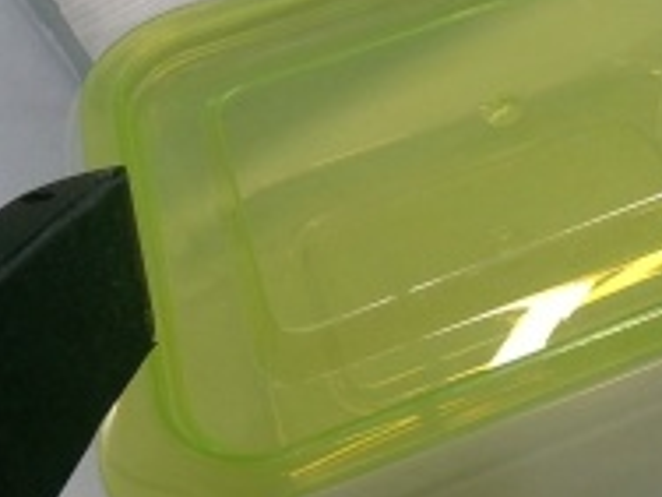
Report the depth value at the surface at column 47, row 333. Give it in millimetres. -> 80 mm.
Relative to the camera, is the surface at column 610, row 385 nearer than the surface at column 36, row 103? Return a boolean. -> True
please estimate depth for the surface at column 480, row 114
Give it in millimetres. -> 198 mm.
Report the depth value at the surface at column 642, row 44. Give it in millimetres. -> 198 mm.
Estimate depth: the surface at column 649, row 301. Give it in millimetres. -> 158 mm.
